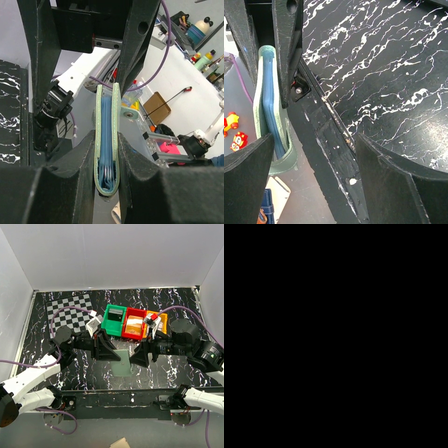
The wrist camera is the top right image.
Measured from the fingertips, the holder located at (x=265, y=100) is 5cm away.
